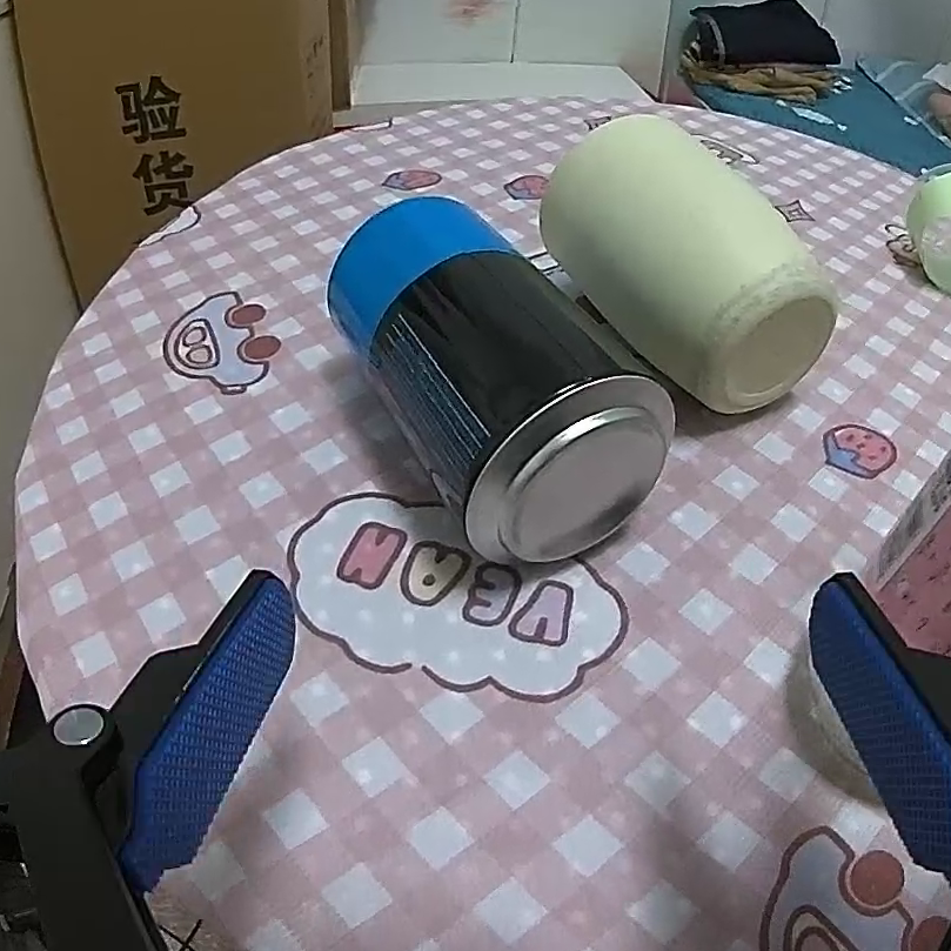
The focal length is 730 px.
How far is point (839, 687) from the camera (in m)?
0.098
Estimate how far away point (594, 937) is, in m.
0.125
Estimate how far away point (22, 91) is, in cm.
82.4
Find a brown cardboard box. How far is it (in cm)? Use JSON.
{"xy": [171, 42], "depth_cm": 82.9}
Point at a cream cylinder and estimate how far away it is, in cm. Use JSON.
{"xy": [667, 239], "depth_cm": 23.6}
